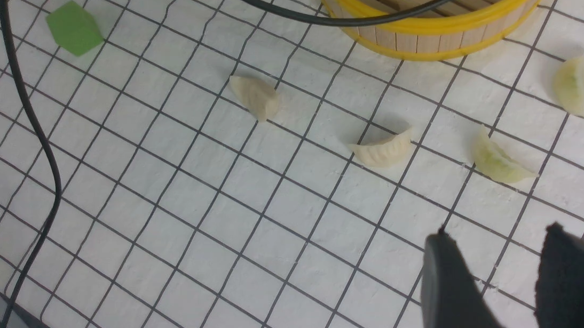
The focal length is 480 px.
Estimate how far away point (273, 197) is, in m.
0.44
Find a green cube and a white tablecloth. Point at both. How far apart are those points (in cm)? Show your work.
Green cube: pixel (74, 26), depth ≈ 48.5 cm
White tablecloth: pixel (169, 193), depth ≈ 46.2 cm
Gap in the image plane ≈ 19.3 cm
Depth gap = 48.5 - 46.2 = 2.3 cm
Total distance = √(gap in the image plane² + depth gap²) = √(19.3² + 2.3²) = 19.4 cm
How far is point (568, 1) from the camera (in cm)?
42.8
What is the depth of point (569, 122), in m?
0.40
